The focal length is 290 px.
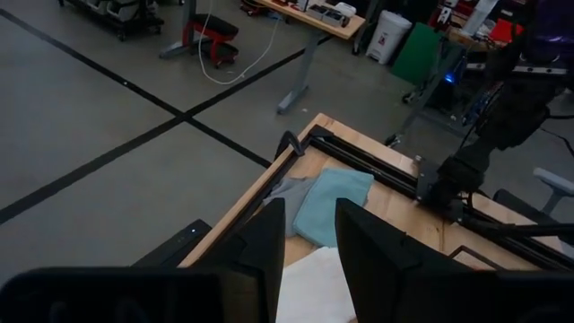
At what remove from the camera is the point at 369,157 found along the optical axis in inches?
31.92

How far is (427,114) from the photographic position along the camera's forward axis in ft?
8.044

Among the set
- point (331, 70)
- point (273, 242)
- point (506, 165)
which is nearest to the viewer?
point (273, 242)

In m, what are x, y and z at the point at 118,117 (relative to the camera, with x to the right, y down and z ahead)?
(-1.151, -0.313, 1.952)

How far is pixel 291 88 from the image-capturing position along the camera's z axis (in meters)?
2.958

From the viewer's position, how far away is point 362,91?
3.414m

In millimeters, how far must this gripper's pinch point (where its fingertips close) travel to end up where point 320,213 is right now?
501

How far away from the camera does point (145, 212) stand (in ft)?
4.876

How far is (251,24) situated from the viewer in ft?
13.263

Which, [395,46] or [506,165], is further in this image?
[395,46]

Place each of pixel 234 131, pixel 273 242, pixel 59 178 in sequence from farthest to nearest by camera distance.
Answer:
1. pixel 234 131
2. pixel 59 178
3. pixel 273 242

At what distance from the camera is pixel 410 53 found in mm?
3901

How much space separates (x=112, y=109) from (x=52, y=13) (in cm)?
163.3

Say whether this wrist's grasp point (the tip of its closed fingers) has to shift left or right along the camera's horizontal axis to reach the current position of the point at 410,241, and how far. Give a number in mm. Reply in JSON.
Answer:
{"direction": "right", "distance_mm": 20}

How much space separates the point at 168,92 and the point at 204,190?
3.512 feet

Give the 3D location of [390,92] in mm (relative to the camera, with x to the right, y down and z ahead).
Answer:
(1275, -895, 3628)

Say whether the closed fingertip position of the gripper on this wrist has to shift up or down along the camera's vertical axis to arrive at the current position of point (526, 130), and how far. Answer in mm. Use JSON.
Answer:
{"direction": "up", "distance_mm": 75}

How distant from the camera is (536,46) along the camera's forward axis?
416 mm

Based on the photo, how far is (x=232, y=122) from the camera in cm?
227.3

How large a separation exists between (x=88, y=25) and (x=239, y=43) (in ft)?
4.957

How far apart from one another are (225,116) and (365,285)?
232.8 centimetres

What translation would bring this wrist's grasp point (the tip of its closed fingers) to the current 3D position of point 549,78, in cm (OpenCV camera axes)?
(34.6, -13.6, 28.3)

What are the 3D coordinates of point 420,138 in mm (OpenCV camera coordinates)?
(1295, -253, 2851)

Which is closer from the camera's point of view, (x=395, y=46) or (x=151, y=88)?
(x=151, y=88)

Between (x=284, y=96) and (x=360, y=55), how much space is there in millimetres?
2213

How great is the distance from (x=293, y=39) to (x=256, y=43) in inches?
27.17

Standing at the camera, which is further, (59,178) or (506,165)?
(506,165)
